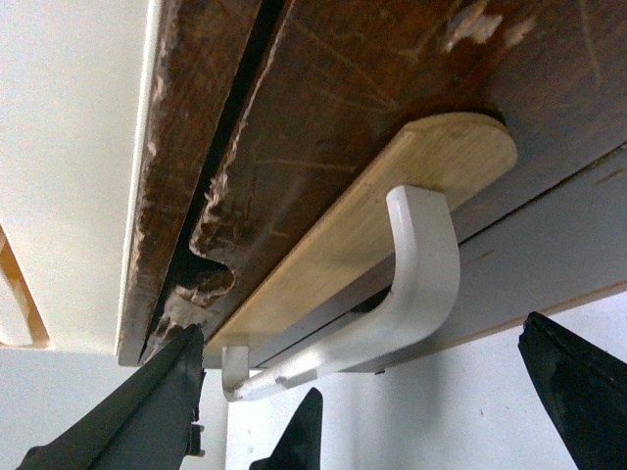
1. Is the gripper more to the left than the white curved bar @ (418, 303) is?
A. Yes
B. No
A
